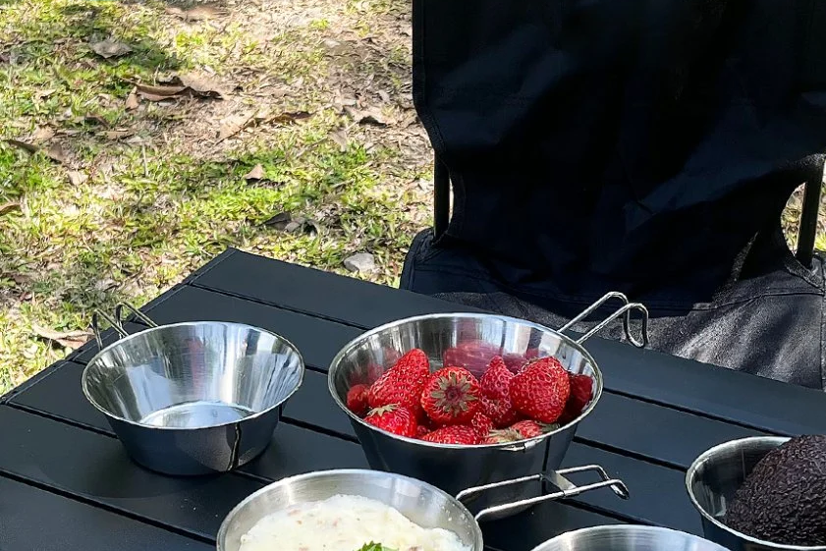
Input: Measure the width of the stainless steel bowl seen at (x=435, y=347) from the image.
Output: Around 0.138 m.
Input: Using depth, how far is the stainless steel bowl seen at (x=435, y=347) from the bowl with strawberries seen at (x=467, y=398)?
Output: Around 0.104 m.
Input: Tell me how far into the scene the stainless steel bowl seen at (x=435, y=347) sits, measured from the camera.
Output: Around 1.090 m.
